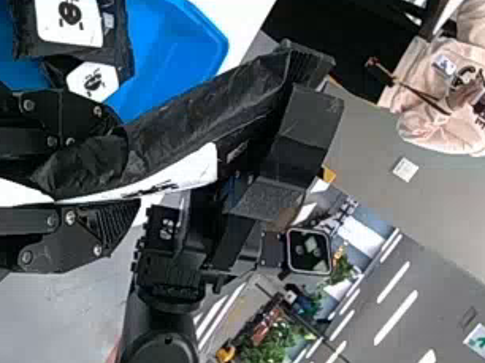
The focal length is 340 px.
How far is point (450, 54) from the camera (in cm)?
132.7
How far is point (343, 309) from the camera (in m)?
5.61
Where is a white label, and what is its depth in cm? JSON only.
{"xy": [65, 10], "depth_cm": 31.8}
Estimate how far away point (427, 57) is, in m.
1.35
